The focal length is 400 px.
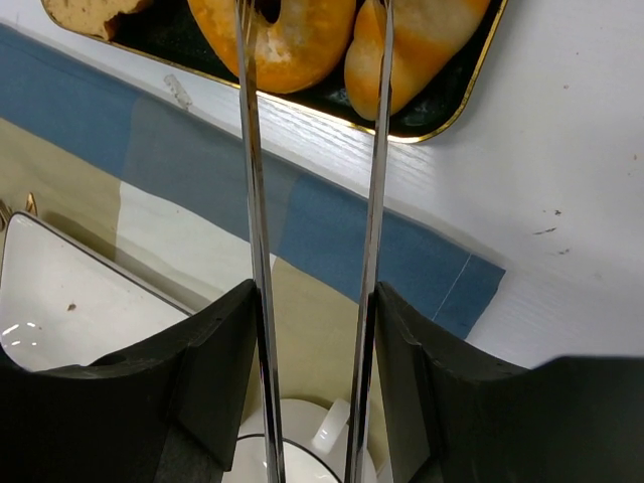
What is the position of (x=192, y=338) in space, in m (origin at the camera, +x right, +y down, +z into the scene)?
(-0.031, 0.023, 0.089)

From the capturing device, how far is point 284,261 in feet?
0.876

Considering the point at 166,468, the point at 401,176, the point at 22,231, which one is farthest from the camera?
the point at 22,231

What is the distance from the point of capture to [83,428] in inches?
1.99

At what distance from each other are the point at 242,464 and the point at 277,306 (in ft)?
0.385

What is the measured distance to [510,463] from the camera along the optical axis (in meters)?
0.043

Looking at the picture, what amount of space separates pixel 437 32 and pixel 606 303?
0.542ft

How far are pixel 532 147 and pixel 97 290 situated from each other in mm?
345

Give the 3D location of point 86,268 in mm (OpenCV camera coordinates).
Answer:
(-205, 25, 327)

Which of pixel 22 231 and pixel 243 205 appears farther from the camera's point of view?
pixel 22 231

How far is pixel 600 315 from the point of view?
0.211 metres

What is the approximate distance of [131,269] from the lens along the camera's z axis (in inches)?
12.63

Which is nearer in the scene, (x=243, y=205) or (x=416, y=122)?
(x=416, y=122)

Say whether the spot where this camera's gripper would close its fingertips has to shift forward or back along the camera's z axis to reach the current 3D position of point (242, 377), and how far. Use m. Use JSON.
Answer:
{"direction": "back", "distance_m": 0.028}

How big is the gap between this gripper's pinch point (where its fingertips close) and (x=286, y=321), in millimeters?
136

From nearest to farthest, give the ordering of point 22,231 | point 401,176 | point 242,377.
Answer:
point 242,377 → point 401,176 → point 22,231

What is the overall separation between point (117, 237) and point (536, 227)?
12.03 inches

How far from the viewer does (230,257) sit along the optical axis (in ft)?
0.930

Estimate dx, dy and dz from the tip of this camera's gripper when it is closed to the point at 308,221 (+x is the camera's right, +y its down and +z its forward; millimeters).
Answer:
(-8, -30, 102)

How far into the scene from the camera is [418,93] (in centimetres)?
20.7

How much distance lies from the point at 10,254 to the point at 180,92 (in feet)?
0.739

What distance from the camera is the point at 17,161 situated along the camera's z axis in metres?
0.342

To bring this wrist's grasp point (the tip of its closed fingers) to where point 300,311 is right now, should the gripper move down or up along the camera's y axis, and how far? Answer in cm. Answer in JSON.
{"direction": "down", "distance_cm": 3.1}

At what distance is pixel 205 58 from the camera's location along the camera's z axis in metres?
0.260

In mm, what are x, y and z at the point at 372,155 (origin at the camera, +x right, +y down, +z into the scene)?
(25, -50, 237)

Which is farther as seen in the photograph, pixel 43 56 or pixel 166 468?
pixel 43 56

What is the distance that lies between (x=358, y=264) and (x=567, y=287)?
11.7cm
